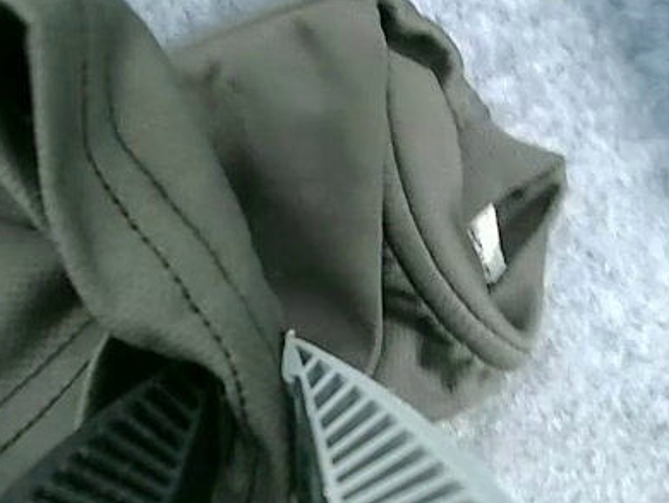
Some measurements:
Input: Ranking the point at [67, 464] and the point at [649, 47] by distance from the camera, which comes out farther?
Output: I think the point at [649, 47].
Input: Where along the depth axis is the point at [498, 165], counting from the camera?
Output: 16.3cm or so.
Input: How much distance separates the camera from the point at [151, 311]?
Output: I'd say 11.4cm.
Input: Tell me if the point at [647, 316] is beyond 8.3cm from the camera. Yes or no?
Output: yes
